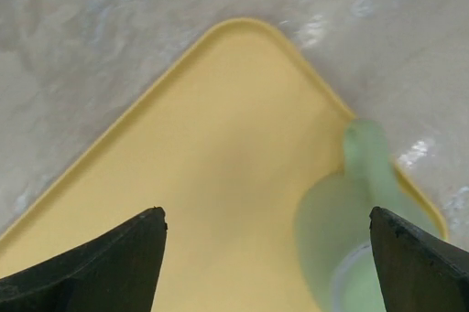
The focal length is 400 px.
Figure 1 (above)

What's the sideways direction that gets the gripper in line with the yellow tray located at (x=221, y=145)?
left

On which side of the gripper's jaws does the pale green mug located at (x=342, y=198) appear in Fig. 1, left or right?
right

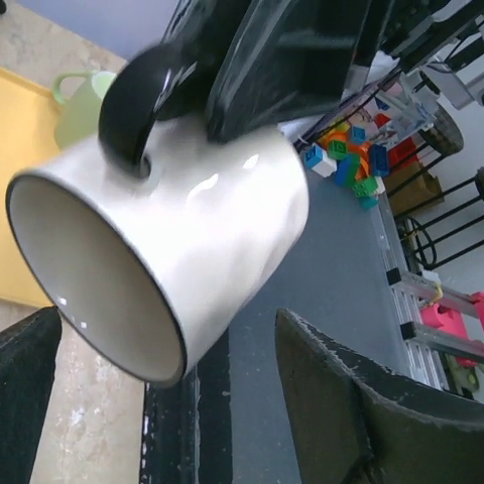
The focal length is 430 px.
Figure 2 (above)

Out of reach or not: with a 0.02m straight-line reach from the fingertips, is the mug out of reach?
yep

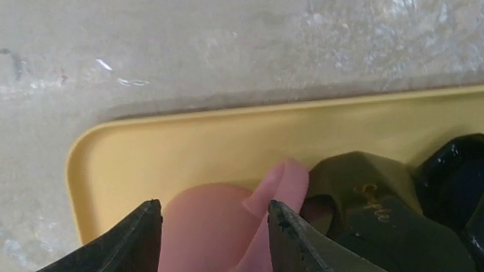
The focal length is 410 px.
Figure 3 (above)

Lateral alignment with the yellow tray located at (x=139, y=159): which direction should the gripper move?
left

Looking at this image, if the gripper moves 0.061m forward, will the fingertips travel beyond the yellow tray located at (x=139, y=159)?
nope

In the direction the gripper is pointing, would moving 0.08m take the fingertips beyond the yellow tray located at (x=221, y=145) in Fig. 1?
nope

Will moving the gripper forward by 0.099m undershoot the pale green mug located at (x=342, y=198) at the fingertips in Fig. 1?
nope

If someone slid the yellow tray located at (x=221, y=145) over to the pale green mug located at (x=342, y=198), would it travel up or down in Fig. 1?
down

